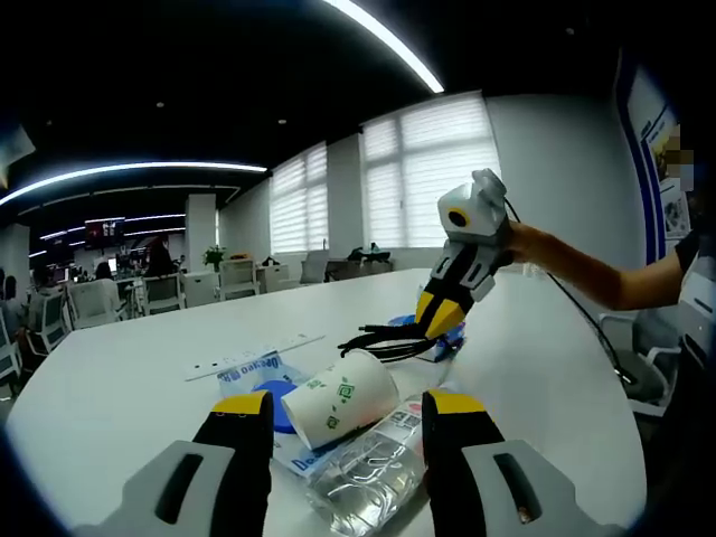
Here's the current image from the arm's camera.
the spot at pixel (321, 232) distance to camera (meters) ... 3.43
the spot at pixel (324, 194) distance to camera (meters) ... 3.31
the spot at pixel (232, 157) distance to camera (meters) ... 3.29
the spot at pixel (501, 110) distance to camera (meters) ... 1.56
